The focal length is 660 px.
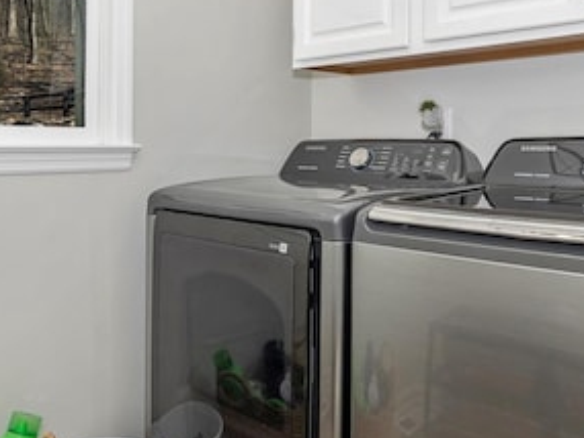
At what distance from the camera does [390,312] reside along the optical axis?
1.40 m

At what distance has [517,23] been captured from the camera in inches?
68.4

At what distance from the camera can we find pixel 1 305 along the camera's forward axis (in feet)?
5.58

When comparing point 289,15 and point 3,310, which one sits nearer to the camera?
point 3,310

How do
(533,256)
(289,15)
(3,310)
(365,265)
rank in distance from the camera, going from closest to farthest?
(533,256)
(365,265)
(3,310)
(289,15)

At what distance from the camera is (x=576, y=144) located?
1.74 metres

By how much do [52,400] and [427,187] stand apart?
1.20 m

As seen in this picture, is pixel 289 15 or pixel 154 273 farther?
pixel 289 15

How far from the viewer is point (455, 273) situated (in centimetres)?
130

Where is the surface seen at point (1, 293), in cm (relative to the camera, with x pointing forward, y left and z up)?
(170, 78, -20)

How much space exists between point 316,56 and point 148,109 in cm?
59

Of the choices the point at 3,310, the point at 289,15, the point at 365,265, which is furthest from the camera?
the point at 289,15

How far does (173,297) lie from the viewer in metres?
1.90

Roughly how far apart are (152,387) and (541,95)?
1483mm

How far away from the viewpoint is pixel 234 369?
5.65 feet

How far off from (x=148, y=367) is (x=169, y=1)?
1159 millimetres

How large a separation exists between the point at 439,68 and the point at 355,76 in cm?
34

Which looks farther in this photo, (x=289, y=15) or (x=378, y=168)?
(x=289, y=15)

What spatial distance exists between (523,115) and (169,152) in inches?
44.0

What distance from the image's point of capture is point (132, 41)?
1935 mm

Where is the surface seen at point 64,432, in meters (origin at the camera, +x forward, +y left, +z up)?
(1.87, 0.65, -0.61)

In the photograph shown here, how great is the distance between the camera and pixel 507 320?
1.24 m

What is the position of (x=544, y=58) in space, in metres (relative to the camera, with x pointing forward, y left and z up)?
(2.08, -0.76, 0.50)
